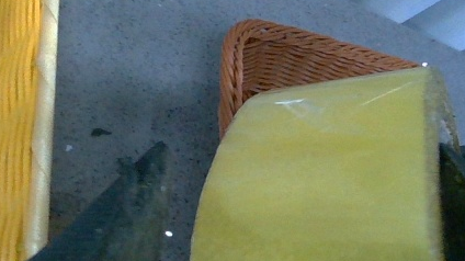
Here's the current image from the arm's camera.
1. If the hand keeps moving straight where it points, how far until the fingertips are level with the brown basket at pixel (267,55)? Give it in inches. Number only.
10.1
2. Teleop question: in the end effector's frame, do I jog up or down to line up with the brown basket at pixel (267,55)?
down
